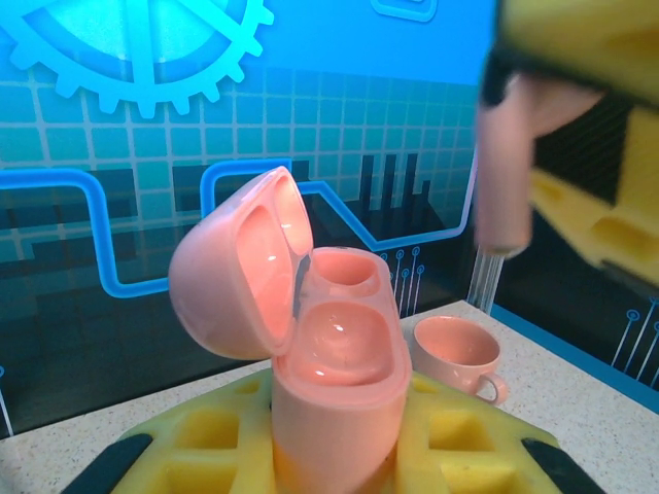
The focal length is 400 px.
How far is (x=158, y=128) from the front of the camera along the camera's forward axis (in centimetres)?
42.4

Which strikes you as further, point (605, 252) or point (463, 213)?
point (463, 213)

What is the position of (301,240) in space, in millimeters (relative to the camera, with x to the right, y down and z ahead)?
(-7, -1, 94)

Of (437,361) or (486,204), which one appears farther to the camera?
(437,361)

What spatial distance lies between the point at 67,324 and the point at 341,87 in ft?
1.416

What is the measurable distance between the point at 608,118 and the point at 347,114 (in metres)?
0.513

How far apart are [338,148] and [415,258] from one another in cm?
26.4

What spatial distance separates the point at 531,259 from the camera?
0.740 m

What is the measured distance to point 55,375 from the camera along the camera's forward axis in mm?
450

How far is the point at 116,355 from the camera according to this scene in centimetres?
48.1

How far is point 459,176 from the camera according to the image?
0.698m

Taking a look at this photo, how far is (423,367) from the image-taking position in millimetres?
529

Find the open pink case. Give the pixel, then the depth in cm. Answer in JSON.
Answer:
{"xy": [335, 355], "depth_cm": 6.5}

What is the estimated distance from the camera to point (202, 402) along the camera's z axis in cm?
7.3

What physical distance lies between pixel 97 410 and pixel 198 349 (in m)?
0.135

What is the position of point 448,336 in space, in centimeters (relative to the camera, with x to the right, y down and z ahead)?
(17.4, 13.1, 58.5)

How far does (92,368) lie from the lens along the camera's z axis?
470mm

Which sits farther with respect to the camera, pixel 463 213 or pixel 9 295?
pixel 463 213
